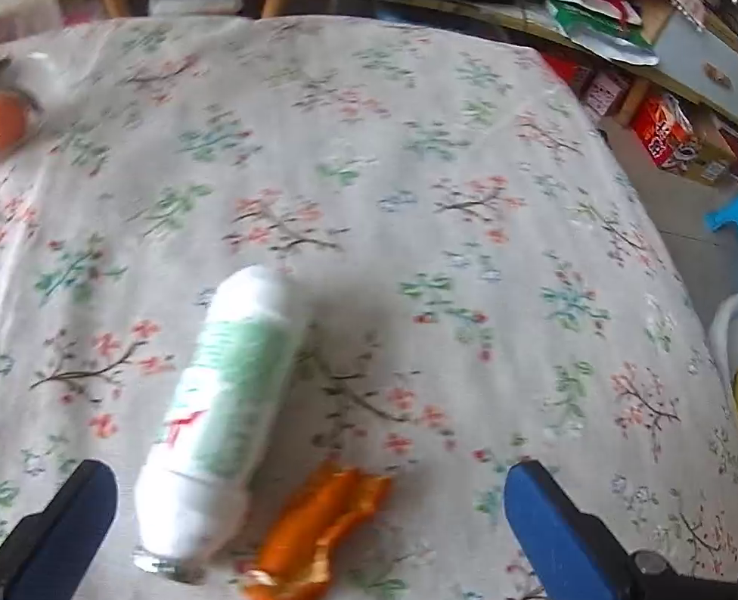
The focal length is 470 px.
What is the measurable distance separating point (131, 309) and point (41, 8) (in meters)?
0.19

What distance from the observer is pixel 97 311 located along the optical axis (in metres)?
0.17

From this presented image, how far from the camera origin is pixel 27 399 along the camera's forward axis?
146mm

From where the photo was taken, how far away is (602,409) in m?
0.21

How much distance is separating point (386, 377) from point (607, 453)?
0.394ft

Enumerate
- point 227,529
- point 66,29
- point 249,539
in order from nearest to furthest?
point 227,529
point 249,539
point 66,29

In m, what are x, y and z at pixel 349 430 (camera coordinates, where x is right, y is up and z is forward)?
(-0.007, -0.052, 0.179)

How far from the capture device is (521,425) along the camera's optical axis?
0.20 metres

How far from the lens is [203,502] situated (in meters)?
0.12

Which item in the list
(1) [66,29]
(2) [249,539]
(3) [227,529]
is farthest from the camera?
(1) [66,29]

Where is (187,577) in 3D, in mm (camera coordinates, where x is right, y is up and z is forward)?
(-55, -87, 119)

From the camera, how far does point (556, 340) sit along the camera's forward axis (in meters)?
0.23

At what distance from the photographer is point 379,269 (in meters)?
0.22

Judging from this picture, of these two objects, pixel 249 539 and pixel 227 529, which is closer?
pixel 227 529

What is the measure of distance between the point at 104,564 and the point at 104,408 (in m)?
0.06

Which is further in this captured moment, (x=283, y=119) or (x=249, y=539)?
(x=283, y=119)

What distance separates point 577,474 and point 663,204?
0.97 meters

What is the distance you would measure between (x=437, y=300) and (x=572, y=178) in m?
0.16

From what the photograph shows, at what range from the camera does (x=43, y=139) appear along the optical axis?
0.680ft

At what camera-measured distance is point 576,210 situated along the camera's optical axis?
280mm

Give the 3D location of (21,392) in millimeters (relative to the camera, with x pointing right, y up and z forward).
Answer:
(-139, -35, 147)

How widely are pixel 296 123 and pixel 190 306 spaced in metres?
0.13
